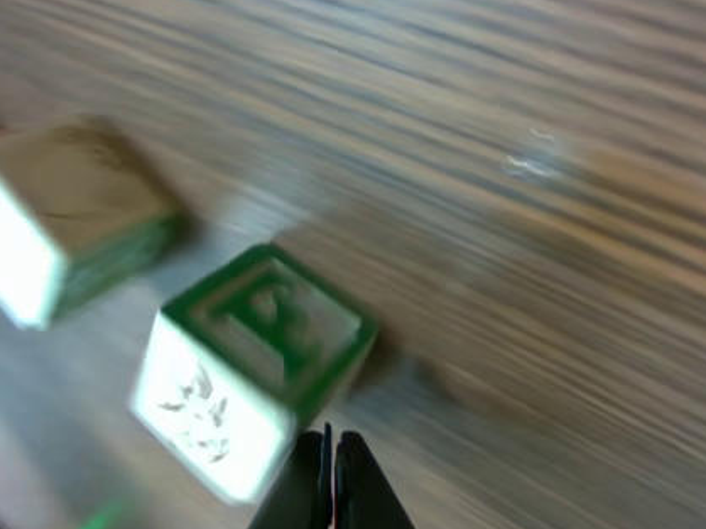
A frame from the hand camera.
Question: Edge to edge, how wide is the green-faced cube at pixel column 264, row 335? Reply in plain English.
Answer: I'd say 1.2 inches.

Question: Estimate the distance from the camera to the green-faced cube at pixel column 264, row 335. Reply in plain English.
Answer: It's roughly 3.7 inches from the lens.

